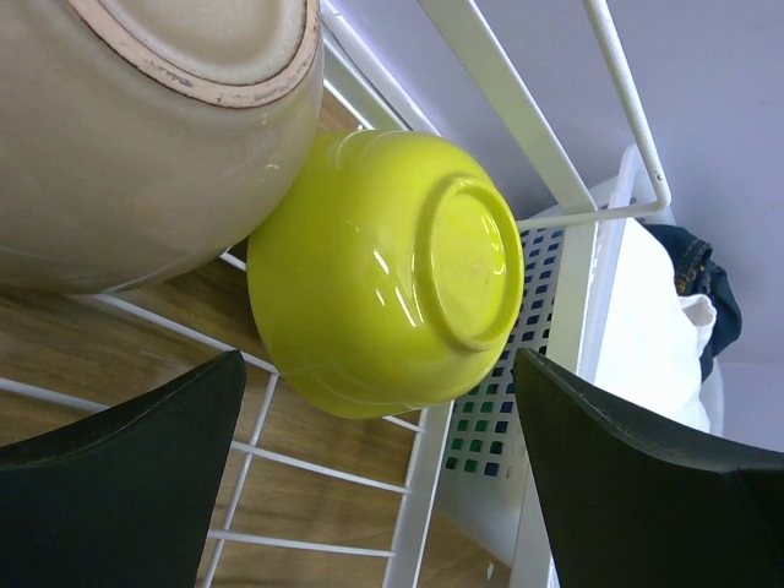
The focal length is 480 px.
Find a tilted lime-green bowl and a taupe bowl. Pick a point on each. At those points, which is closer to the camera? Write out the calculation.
Tilted lime-green bowl: at (392, 270), depth ≈ 13.9 cm
Taupe bowl: at (147, 135), depth ≈ 8.6 cm
Comparison: 8.6 < 13.9
Answer: taupe bowl
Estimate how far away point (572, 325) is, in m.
0.200
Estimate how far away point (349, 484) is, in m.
0.241
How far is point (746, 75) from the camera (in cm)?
23.0
